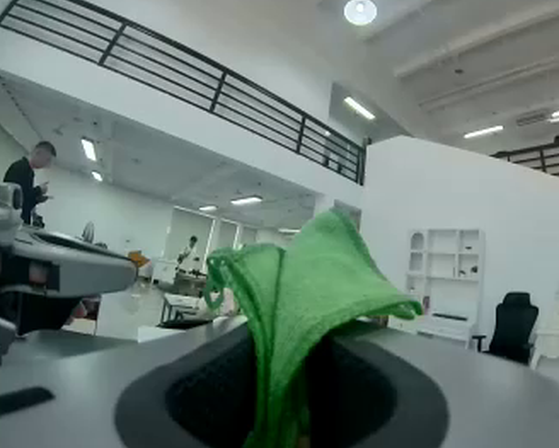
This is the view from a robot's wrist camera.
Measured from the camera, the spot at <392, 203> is 373 cm away.
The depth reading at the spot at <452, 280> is 279 cm.
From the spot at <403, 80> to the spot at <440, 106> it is 137 cm.
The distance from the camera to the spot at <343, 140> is 432 cm.
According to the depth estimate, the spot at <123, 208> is 599 cm from the camera.
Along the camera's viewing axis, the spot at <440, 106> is 561 cm out.
